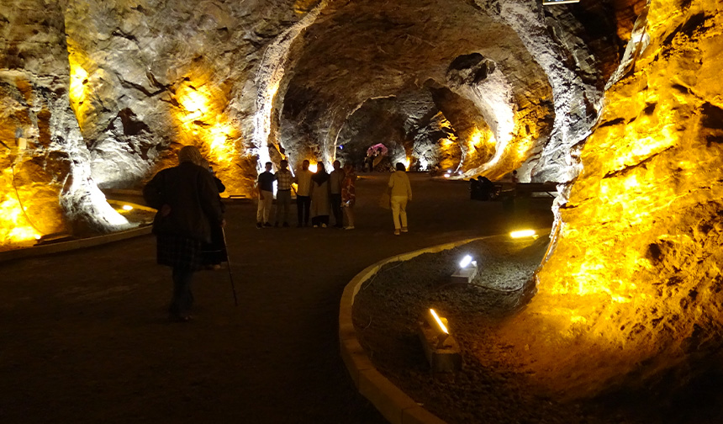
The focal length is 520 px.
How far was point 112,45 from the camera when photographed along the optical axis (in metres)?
16.7

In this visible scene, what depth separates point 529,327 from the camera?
4527 millimetres

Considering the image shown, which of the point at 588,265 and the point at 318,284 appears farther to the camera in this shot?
the point at 318,284

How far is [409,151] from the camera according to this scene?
4884 cm

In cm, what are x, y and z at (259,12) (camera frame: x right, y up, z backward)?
(-341, 667, -1736)

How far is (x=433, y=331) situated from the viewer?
438 cm

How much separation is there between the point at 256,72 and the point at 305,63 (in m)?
5.96

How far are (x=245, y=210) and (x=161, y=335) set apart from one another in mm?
10898

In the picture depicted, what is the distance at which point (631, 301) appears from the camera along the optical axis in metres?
3.77

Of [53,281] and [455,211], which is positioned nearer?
[53,281]

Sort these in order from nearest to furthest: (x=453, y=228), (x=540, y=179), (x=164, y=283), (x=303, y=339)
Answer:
1. (x=303, y=339)
2. (x=164, y=283)
3. (x=453, y=228)
4. (x=540, y=179)

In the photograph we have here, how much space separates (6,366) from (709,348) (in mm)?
4791

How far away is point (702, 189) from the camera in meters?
3.62

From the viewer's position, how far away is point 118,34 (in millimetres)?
16547

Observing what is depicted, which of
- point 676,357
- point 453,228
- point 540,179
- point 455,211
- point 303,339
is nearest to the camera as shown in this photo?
point 676,357

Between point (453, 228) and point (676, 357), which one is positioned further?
point (453, 228)

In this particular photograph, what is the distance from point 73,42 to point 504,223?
45.3 ft

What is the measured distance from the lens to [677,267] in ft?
11.8

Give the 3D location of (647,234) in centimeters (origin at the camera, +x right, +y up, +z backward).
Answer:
(213, -17, -386)

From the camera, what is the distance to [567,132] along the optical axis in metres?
18.7

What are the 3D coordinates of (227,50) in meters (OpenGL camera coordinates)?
(-4.64, 5.57, -17.97)

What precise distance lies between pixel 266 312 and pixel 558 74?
16479mm

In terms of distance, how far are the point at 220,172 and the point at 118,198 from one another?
3.73 m
